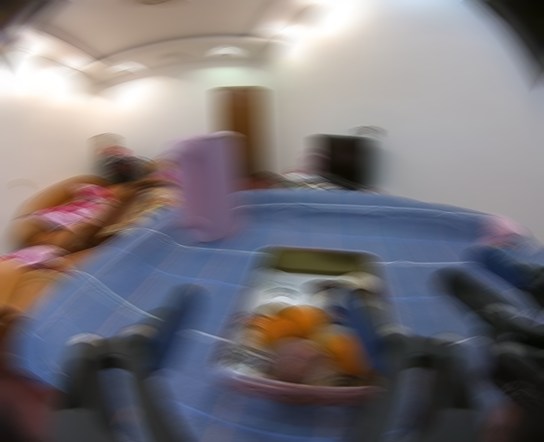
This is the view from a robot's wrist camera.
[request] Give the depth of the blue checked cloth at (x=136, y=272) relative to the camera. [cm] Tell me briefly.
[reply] Roughly 30.2 cm.
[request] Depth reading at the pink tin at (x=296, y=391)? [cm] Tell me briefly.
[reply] Close to 12.0 cm.
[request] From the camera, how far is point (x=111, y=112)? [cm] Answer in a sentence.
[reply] It's about 285.2 cm away.
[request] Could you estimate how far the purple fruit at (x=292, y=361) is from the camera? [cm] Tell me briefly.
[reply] 13.9 cm.
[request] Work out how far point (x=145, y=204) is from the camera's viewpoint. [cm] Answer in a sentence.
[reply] The depth is 178.5 cm.
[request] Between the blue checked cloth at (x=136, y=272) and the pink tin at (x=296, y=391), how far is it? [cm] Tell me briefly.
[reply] ~30.9 cm
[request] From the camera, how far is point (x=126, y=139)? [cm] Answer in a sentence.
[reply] Its depth is about 321.8 cm.
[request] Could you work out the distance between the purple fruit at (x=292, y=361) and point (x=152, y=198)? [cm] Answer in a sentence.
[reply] I get 192.5 cm.
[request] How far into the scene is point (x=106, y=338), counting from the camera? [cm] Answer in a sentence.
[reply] It's about 17.8 cm away.
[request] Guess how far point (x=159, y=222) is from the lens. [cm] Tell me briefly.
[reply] 44.8 cm.
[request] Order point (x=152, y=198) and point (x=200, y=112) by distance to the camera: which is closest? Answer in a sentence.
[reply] That's point (x=152, y=198).
